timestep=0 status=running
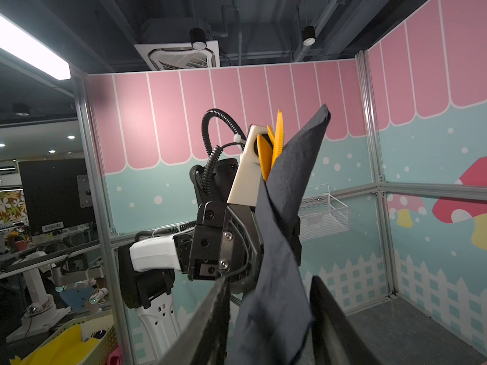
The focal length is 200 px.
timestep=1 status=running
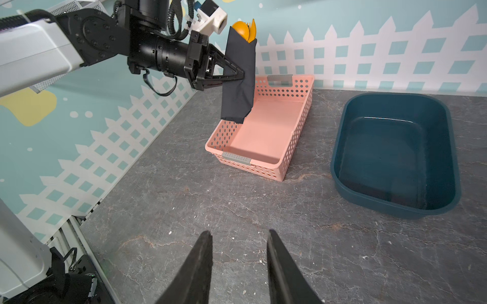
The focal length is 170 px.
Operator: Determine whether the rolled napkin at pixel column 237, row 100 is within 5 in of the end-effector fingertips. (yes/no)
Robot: no
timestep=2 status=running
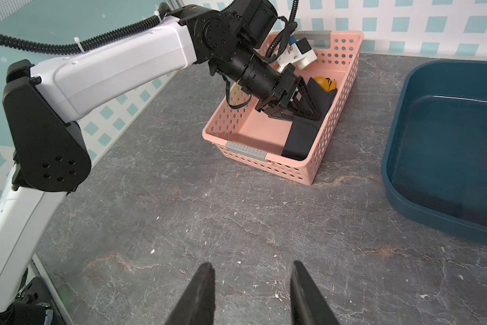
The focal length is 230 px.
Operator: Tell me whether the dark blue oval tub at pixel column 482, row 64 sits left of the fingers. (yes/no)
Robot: no
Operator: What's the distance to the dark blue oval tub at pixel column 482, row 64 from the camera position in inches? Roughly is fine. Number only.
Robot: 13
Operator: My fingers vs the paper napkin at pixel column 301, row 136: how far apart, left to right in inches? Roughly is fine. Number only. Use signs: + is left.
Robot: -4
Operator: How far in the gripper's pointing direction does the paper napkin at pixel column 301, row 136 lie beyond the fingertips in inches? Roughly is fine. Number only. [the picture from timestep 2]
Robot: 13
